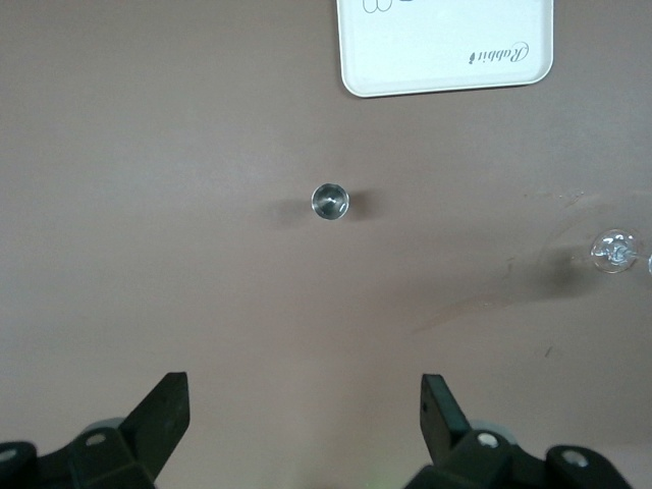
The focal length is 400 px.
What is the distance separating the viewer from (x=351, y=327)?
0.646 metres

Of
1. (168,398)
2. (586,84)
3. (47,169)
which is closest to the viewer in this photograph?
(168,398)

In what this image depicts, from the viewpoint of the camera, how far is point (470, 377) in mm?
650

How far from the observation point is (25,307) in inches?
26.09

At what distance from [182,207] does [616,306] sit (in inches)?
28.02

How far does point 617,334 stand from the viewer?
63.2 cm

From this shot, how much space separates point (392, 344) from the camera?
64.8 cm

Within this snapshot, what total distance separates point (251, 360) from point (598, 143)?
2.113 feet

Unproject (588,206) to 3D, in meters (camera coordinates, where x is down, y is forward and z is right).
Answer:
(-0.066, 0.607, 0.401)

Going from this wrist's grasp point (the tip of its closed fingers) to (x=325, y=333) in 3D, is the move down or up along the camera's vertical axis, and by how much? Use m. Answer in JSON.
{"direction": "down", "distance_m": 0.077}

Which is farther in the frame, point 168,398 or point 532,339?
point 532,339

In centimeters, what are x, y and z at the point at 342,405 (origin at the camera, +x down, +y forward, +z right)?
(26.5, 66.5, 2.3)

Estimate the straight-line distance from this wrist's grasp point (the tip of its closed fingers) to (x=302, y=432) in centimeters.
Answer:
57.0

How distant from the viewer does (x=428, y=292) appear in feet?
2.081

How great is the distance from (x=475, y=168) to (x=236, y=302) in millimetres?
433

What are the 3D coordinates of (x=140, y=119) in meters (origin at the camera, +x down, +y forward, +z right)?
(-0.202, 0.613, -0.296)

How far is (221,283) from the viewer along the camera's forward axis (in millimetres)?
644

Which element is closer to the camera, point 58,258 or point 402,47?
point 402,47

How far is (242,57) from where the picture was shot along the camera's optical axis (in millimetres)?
595

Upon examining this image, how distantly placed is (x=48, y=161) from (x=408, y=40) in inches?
23.39

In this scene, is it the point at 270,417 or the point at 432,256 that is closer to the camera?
the point at 432,256

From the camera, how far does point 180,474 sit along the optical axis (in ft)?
2.271

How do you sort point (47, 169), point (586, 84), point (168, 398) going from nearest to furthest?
point (168, 398), point (586, 84), point (47, 169)

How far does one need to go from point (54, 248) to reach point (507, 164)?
0.741m

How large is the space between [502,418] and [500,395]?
41 mm

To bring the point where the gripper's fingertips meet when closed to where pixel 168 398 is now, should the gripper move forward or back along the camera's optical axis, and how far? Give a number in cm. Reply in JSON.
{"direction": "back", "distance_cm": 2.8}

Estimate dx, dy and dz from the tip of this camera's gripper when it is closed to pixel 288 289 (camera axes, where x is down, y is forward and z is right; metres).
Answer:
(0.004, 0.478, -0.055)
